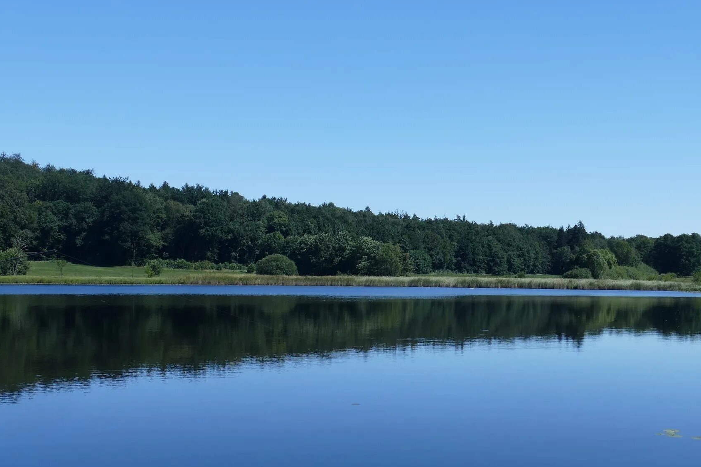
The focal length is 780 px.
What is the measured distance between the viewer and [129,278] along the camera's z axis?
240ft

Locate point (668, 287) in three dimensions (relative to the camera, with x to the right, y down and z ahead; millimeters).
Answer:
(31925, 5425, 76604)

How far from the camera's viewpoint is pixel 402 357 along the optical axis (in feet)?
56.6

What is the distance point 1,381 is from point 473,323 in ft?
57.4

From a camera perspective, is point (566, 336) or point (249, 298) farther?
point (249, 298)

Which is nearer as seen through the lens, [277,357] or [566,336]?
[277,357]

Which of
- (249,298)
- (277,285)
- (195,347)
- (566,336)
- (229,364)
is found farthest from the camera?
(277,285)

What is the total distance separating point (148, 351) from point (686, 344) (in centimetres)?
1419

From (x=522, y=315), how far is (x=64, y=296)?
27015 mm

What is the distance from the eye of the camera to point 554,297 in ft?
182

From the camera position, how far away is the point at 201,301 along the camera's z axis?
133ft

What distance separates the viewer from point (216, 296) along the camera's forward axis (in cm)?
4790

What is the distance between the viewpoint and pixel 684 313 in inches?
1421

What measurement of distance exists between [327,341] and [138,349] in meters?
4.82

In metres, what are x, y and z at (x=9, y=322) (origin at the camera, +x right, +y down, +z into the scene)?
(-10.38, 2.77, 24.56)

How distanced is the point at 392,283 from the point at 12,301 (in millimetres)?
42818

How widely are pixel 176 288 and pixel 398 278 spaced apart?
74.1 feet

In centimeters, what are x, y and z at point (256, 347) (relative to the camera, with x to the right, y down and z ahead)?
(-222, 274, 1872)

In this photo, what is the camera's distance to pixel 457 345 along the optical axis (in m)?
20.0

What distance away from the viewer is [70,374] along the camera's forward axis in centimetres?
1423

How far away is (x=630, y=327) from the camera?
88.9 feet

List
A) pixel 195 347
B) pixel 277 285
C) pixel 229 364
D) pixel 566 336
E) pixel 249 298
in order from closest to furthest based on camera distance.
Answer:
pixel 229 364
pixel 195 347
pixel 566 336
pixel 249 298
pixel 277 285
